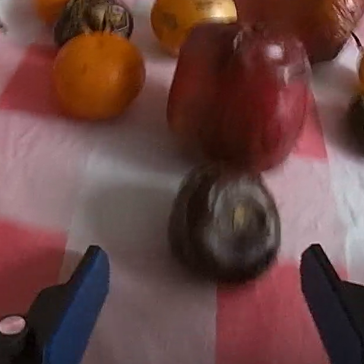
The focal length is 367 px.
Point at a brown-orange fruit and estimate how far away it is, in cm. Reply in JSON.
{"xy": [318, 6], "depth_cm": 18.8}
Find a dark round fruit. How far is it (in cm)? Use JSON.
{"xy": [224, 223], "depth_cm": 11.9}
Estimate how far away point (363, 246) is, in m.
0.15
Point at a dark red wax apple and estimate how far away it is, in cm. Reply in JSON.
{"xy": [238, 95], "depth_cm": 12.6}
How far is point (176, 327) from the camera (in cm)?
11.8
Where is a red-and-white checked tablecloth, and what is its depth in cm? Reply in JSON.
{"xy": [149, 335], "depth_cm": 11.4}
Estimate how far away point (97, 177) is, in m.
0.15
